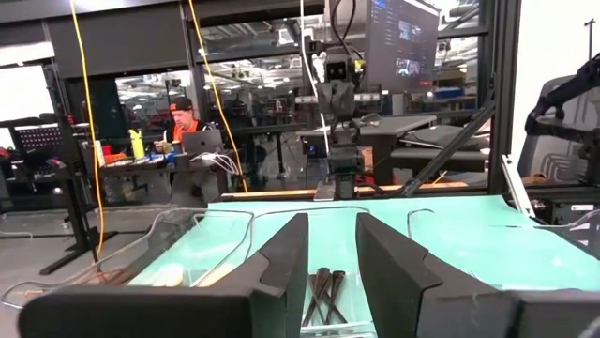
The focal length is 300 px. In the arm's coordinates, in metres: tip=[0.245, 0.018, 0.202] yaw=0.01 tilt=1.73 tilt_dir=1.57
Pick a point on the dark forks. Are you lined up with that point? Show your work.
Dark forks: at (321, 290)
Spot straight below the gripper: below the picture
Offset right in the picture: about 0.003 m
Offset up in the picture: about 0.279 m
Picture right, in the arm's axes = (cos(yaw), sin(yaw)) = (cos(0.01), sin(0.01)) = (1.000, 0.010)
Picture up, in the arm's axes = (-sin(yaw), cos(yaw)) = (-0.010, 1.000)
Move = offset right * picture right + offset up * picture up = 0.003 * (1.000, 0.010) + 0.279 * (-0.010, 1.000) = (0.000, 0.279) m
Goal = tip + move = (0.245, 0.018) + (0.000, 0.279) = (0.245, 0.297) m
Distance to move = sqrt(0.000^2 + 0.279^2) = 0.279 m
Lined up (within 0.02 m)? 0.279 >= 0.02, so no
